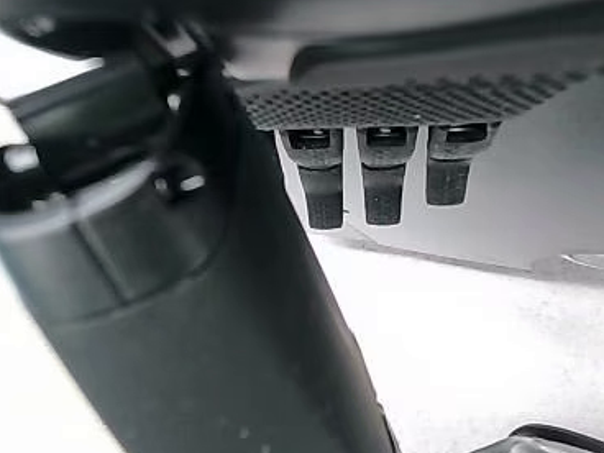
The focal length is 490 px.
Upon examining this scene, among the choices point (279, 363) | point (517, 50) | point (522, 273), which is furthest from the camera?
point (522, 273)

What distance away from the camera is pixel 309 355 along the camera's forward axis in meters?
0.074

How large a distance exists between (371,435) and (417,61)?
64 mm

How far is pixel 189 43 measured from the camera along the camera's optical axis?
0.189 ft

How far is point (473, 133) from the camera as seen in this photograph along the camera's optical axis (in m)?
0.123

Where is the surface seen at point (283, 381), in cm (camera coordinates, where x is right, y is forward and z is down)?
(-0.3, 7.2, 2.3)

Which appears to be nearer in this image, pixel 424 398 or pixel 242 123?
pixel 242 123

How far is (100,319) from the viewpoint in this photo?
0.061 m

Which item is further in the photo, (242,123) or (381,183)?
(381,183)

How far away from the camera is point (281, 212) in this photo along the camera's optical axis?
0.071 m

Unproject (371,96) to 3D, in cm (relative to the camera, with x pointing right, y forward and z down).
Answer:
(1.1, 8.2, -2.1)

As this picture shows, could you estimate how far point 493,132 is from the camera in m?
0.124

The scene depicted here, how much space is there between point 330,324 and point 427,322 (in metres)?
0.420

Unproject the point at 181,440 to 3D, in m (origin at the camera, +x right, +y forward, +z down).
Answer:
(-0.018, 0.072, 0.032)

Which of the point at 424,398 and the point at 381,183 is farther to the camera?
the point at 424,398

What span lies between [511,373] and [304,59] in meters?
0.448

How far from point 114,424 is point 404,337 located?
44.0cm

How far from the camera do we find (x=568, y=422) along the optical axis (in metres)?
0.406

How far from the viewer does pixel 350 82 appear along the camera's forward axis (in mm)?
62

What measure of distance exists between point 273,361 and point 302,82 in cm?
3.8

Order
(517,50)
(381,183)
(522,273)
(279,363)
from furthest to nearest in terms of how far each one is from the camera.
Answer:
1. (522,273)
2. (381,183)
3. (279,363)
4. (517,50)

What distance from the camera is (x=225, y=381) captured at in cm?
6.9
